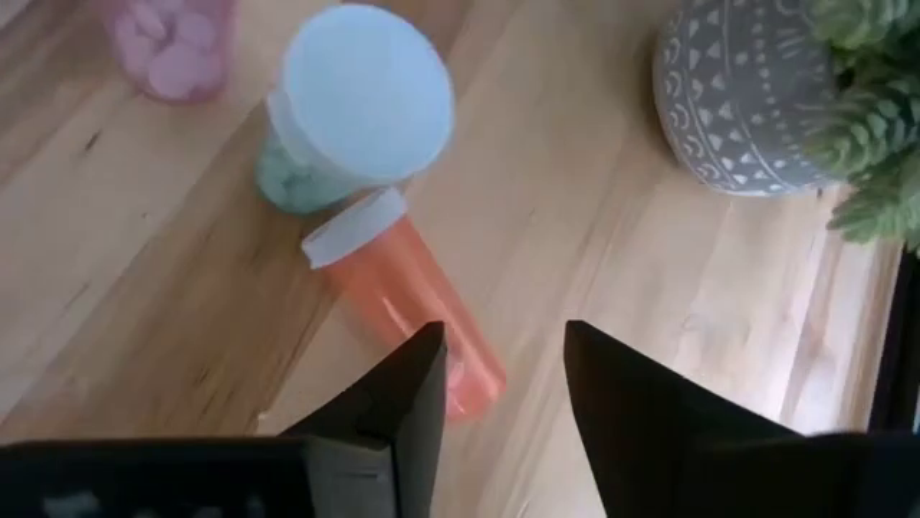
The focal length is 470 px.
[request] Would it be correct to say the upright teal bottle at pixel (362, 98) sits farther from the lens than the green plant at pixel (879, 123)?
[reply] No
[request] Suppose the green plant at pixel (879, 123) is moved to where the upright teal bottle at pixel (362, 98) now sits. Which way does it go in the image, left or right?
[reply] Left
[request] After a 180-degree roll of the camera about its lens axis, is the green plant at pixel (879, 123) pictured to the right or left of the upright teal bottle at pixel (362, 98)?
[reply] Left
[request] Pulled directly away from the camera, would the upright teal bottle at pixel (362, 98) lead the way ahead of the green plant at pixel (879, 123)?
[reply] No
